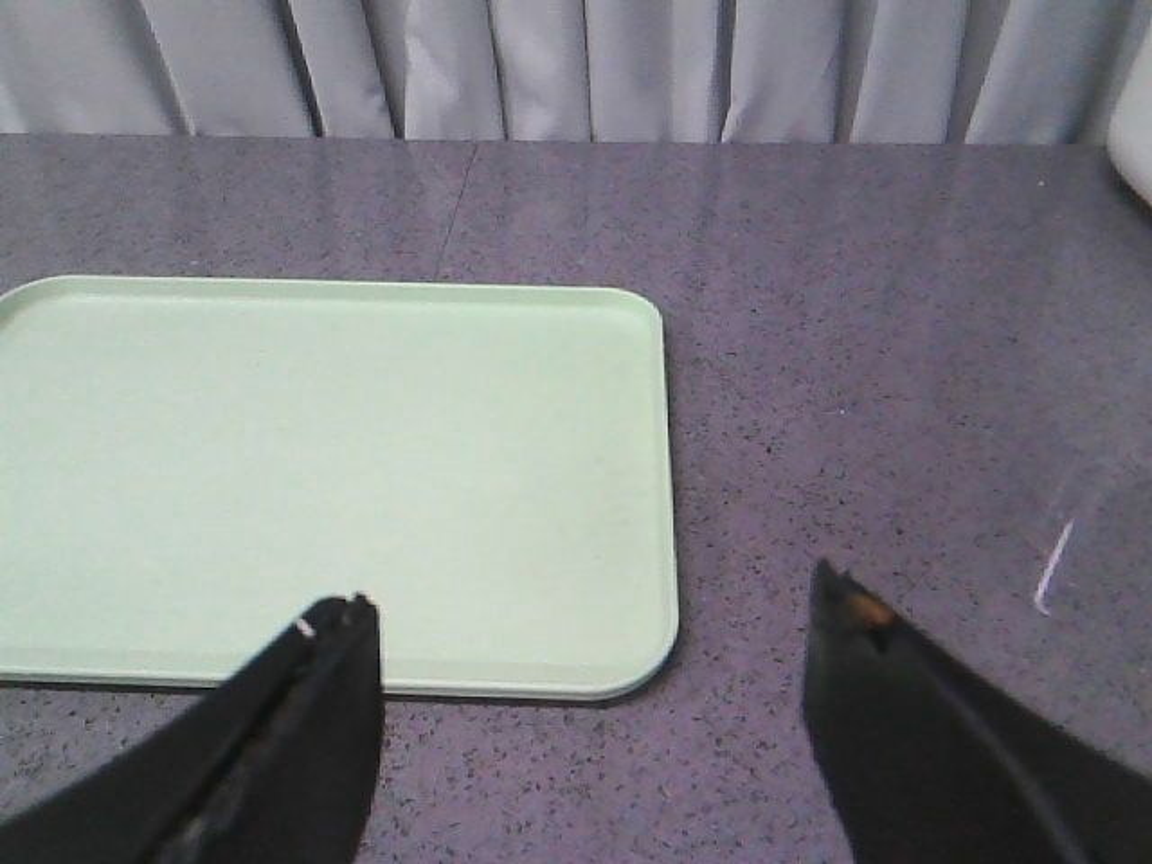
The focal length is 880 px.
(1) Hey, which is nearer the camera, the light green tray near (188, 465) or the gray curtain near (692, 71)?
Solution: light green tray
